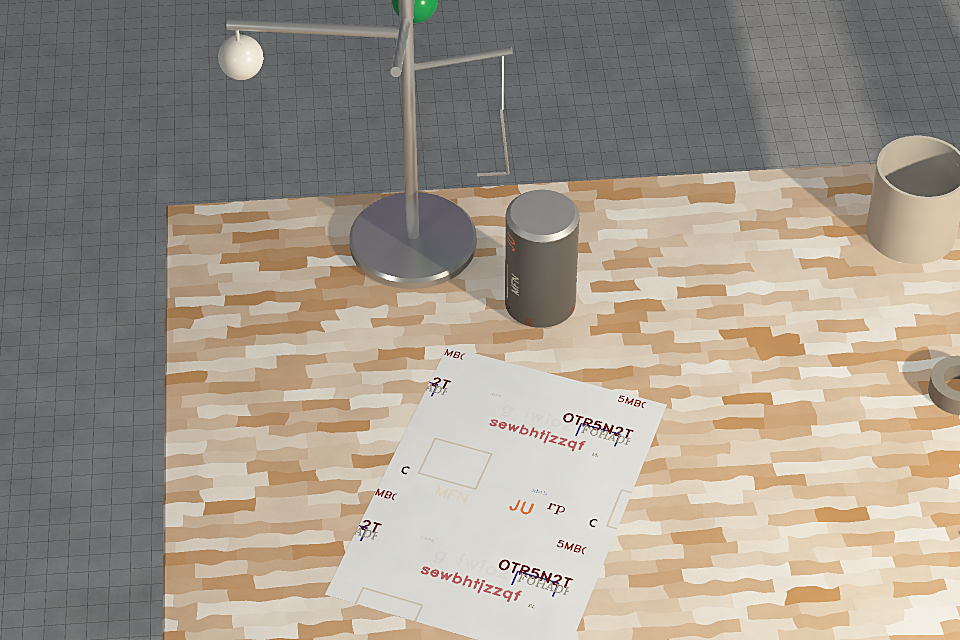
The camera depth at the ball at (240,57) is two hundred six centimetres.
The z-distance from the camera to the can at (541,258) is two hundred ten centimetres.
Measured from the camera, the spot at (551,292) is two hundred fourteen centimetres away.
The depth of the spot at (872,156) minus the depth of the spot at (387,500) comes out to one hundred forty-one centimetres.
In the depth comparison of the spot at (190,357) and the spot at (514,180), the closer one is the spot at (190,357).
A string stretched from the ball at (240,57) to the spot at (561,196) would measure thirty-one centimetres.
